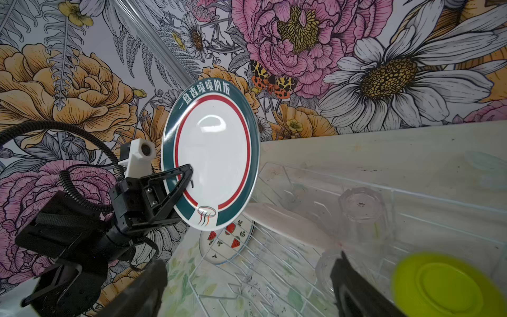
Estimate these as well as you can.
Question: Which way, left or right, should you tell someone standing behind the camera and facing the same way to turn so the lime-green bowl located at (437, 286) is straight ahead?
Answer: right

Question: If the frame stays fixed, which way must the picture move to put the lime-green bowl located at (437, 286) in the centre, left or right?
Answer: left

